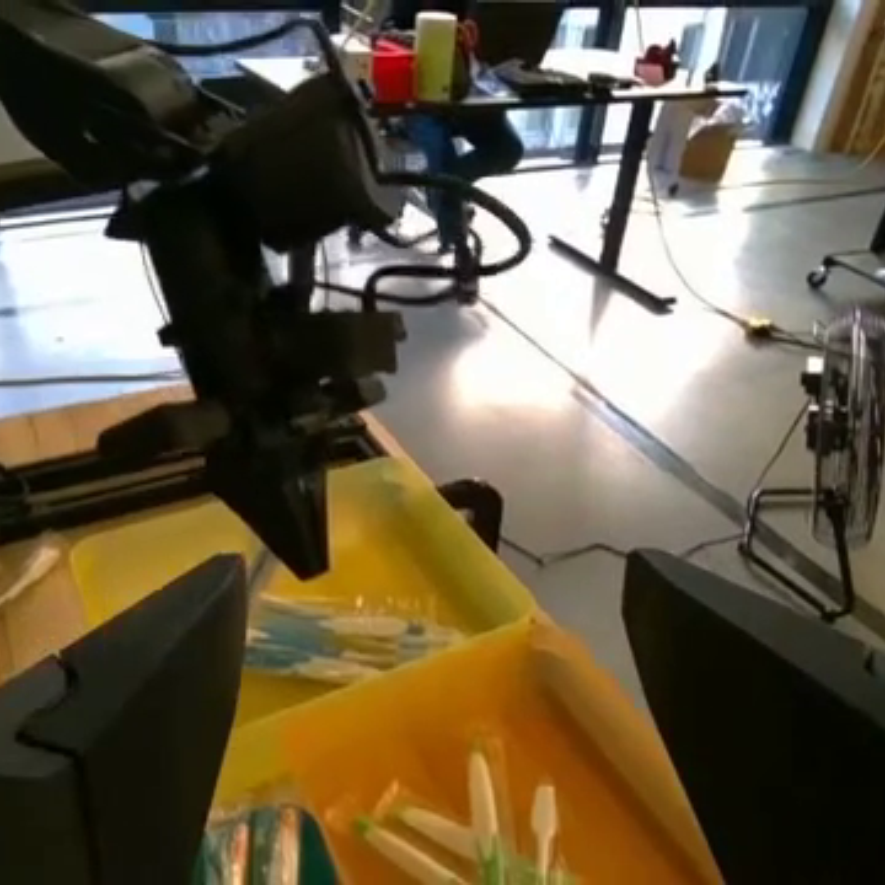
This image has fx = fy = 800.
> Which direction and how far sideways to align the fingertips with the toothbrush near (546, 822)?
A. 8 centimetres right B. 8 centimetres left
A. 8 centimetres right
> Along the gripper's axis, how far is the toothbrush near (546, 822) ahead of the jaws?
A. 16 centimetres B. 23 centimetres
B. 23 centimetres
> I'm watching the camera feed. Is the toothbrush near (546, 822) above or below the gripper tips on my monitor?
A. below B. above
A. below
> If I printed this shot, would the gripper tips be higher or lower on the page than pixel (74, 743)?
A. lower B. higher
B. higher
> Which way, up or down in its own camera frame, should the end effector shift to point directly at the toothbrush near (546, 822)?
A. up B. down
B. down
